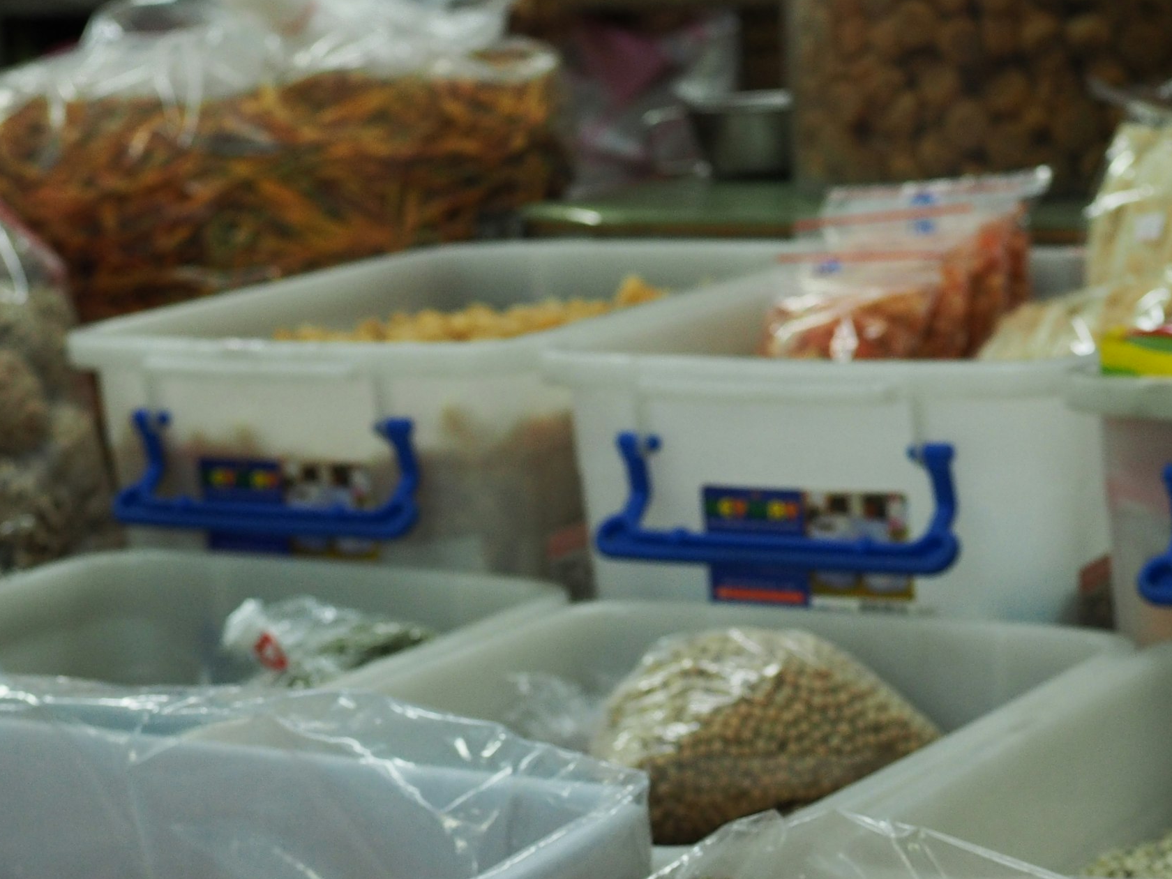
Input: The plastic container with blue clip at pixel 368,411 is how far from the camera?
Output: Approximately 193.8 cm.
